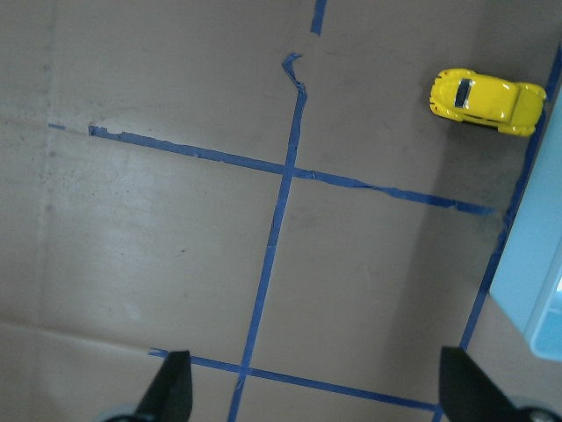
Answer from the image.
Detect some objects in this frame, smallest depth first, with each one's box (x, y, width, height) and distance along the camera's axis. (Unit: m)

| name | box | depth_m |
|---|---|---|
| yellow toy car | [429, 69, 117, 67] | 0.375 |
| light blue plastic bin | [490, 96, 72, 265] | 0.377 |

